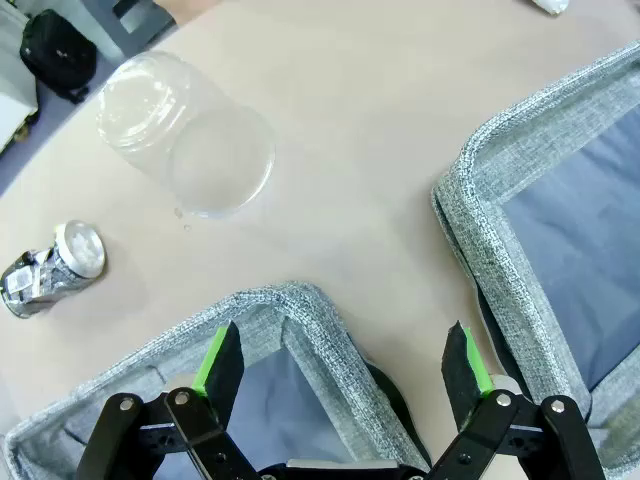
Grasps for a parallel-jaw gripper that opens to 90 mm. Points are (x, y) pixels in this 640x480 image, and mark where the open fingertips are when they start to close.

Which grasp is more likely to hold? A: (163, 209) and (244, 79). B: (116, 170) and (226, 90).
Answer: B

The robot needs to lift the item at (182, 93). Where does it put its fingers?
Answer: [[120, 173], [203, 57]]

